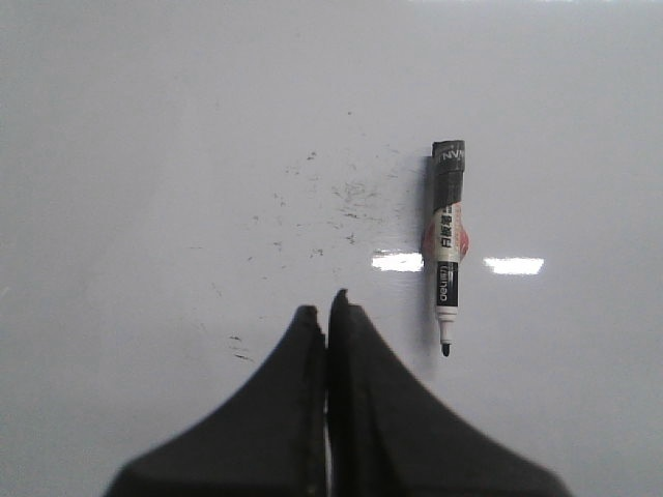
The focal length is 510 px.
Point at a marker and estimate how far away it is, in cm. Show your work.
Pixel: (448, 152)
Endpoints: (448, 141), (450, 343)
Size in pixels = sqrt((450 - 448)**2 + (343 - 141)**2) = 202 px
Actual size ~ 13.0 cm
Depth = focal length * actual size / size in pixels = 510 * 13.0 / 202 = 32.8 cm
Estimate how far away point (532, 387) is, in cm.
34.1
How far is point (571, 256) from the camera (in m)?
0.351
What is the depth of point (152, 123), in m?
0.358
